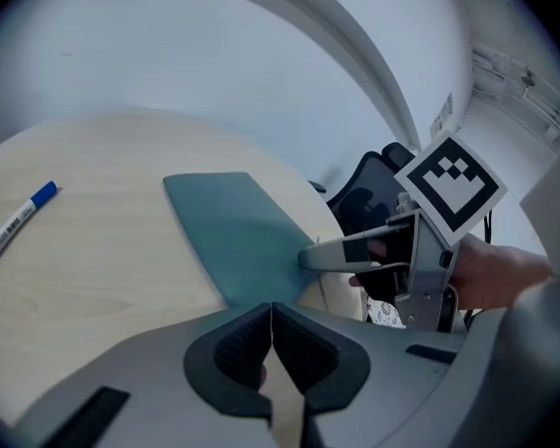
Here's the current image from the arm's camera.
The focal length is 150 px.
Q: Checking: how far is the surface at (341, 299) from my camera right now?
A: 18.3 centimeters
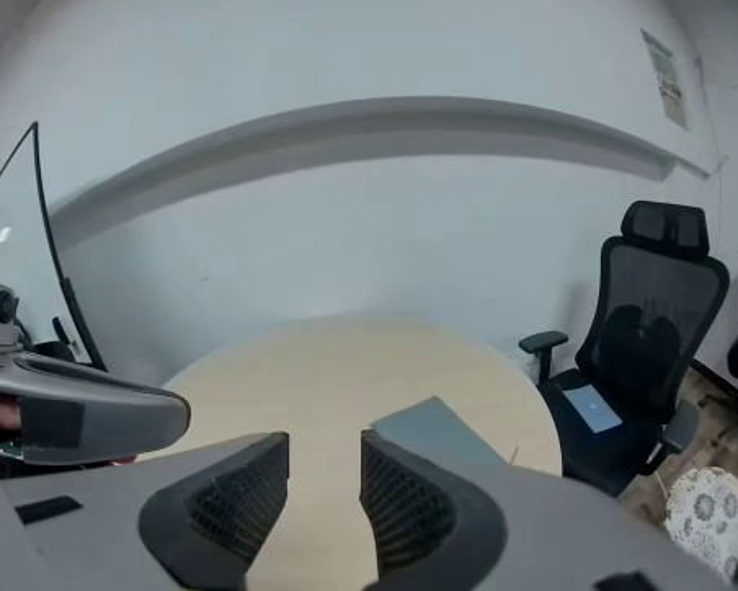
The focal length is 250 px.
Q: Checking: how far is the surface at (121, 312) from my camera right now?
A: 86.8 centimeters
